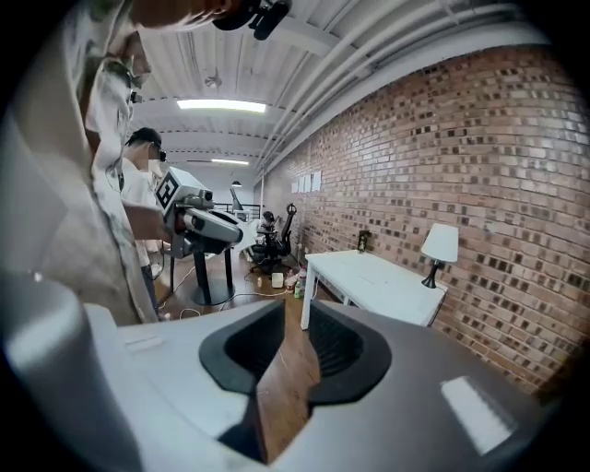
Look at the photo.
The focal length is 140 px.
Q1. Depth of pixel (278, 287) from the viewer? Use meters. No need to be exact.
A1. 1.8 m

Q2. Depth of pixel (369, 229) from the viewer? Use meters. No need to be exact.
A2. 1.2 m

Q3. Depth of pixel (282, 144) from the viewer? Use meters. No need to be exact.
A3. 3.4 m

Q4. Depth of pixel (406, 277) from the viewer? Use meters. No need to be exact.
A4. 0.7 m

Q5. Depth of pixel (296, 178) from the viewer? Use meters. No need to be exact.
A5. 2.7 m

